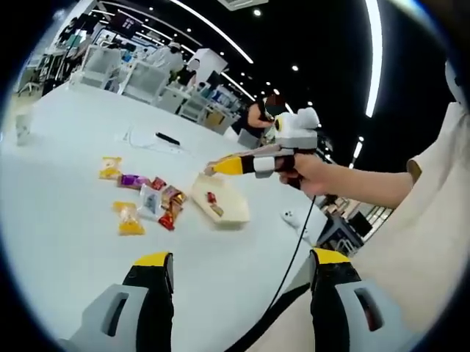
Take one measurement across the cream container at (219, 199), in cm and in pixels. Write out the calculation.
True size ~ 21.0 cm
Opposite edges: (196, 177), (243, 224)
Size in the image = sqrt((243 - 196)**2 + (224 - 177)**2) = 66 px
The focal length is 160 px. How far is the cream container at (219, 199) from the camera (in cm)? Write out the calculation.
Distance from the camera = focal length * true size / size in the image = 160 * 21.0 / 66 = 50.9 cm
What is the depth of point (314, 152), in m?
0.26
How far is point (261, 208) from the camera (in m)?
0.67
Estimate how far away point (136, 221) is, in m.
0.23
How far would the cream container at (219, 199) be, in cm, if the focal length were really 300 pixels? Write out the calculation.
Distance from the camera = focal length * true size / size in the image = 300 * 21.0 / 66 = 95.5 cm
